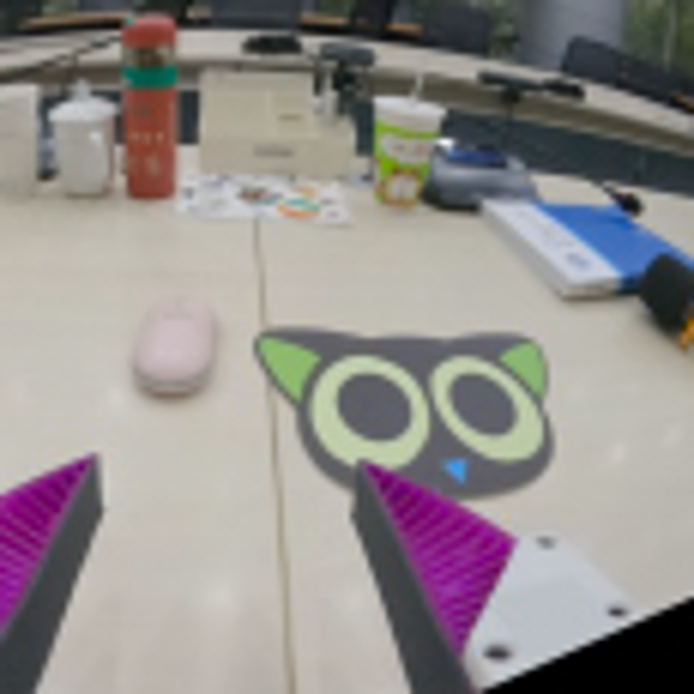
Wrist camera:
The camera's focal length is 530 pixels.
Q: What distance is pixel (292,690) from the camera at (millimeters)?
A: It's 221 mm away.
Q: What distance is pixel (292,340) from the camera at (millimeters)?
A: It's 426 mm away.
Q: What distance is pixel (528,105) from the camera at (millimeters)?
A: It's 1792 mm away.
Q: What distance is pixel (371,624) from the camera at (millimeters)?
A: It's 255 mm away.
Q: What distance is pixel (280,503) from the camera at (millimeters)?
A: It's 311 mm away.
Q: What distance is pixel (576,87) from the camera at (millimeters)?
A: It's 1781 mm away.
